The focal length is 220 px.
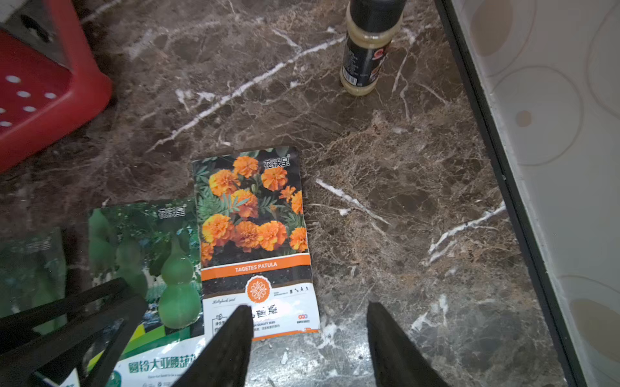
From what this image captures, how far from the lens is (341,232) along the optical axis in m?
0.221

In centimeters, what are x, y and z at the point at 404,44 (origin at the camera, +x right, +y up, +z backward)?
(10.5, 15.2, -23.7)

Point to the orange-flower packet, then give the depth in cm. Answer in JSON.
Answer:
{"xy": [255, 217], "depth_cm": 22.4}

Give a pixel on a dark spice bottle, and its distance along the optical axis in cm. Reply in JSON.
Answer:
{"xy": [367, 50], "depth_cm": 16.9}

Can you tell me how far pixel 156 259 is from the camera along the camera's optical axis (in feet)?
0.706

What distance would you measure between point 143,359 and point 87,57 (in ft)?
0.904

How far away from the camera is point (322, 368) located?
0.688ft

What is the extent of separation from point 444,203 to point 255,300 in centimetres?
21.0

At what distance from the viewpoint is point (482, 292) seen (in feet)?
0.696

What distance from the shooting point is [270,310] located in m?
0.211

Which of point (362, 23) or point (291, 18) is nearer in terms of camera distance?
point (362, 23)

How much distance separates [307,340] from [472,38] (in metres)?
0.386

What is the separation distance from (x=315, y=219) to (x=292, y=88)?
0.135 meters

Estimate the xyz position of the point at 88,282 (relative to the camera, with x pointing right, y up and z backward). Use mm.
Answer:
(-225, -86, -221)

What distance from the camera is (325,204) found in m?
0.224

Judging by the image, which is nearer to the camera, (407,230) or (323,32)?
(407,230)

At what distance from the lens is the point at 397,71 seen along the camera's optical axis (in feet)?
0.770

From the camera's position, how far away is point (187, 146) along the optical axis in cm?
23.3
